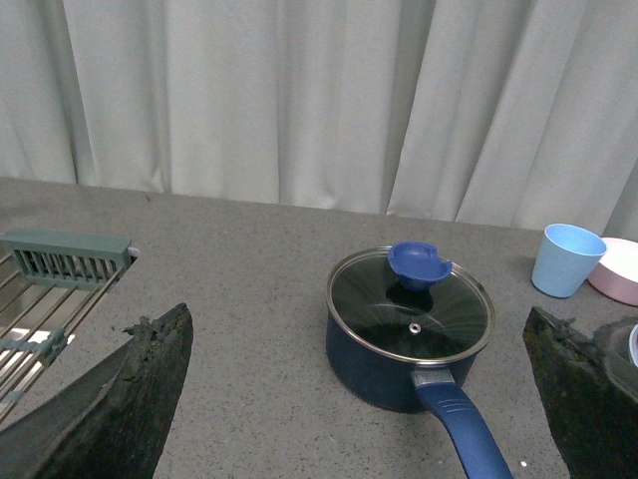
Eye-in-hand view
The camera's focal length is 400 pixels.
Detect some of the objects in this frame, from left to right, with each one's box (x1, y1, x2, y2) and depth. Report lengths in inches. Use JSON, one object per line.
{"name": "white curtain", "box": [0, 0, 638, 240], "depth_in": 23.2}
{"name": "green dish rack", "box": [0, 228, 135, 422], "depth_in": 24.7}
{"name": "light blue cup", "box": [531, 224, 607, 298], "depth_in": 20.3}
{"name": "pink bowl", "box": [588, 238, 638, 305], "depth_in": 21.2}

